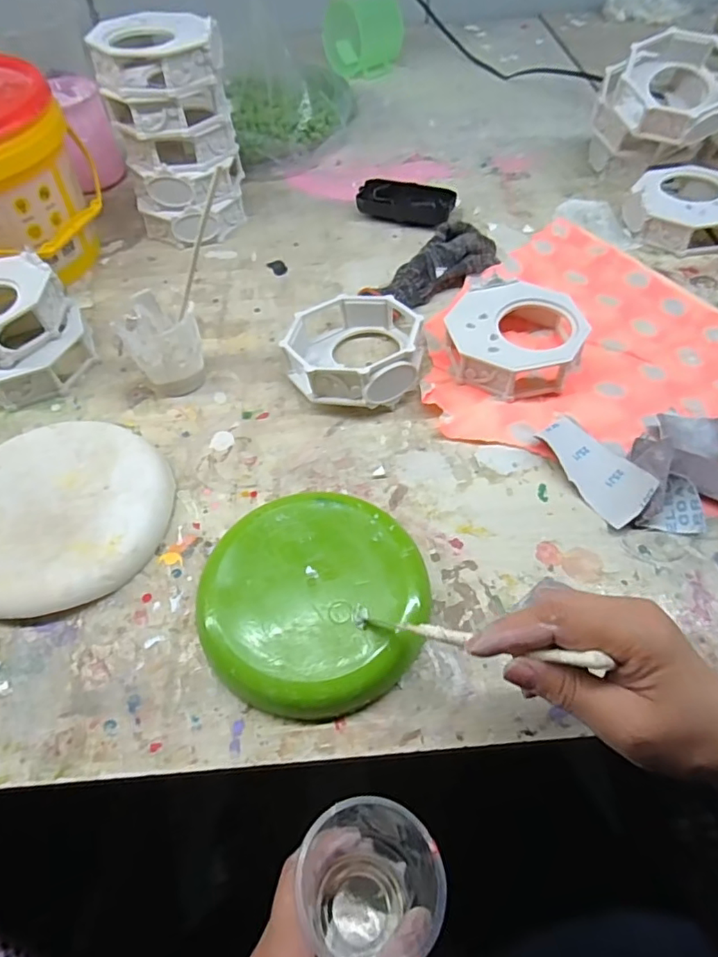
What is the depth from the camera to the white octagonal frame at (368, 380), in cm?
48.5
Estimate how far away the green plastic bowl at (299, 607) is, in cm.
36.3
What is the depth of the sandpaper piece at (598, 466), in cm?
41.9
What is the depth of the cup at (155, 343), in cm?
48.0
